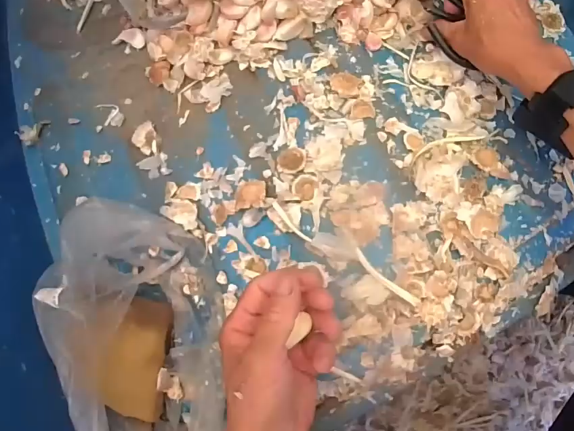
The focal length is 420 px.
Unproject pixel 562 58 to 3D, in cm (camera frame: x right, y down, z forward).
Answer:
(20.6, -12.4, 25.2)

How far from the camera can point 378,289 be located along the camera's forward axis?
32.3 centimetres

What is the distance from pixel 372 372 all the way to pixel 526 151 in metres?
0.24

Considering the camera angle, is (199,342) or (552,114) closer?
(552,114)

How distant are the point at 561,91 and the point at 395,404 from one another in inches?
16.74

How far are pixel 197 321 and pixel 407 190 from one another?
21.2cm

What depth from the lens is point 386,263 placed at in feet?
1.10

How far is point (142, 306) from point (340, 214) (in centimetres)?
18.5

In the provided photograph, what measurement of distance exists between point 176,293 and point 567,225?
0.35 meters

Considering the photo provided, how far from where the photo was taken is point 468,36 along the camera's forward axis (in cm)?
30.0

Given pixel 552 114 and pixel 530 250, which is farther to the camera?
pixel 530 250

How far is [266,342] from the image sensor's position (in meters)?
0.24

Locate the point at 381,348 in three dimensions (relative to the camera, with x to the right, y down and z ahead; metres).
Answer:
(0.074, 0.108, 0.321)

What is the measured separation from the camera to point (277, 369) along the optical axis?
0.778 ft

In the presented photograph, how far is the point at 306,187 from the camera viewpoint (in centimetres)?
35.2

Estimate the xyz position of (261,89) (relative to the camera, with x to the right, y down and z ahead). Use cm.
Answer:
(-2.6, -11.6, 37.8)

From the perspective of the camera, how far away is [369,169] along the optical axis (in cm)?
35.3

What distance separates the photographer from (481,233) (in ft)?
1.06

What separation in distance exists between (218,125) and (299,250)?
13.8 centimetres

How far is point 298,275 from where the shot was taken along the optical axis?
0.885 feet
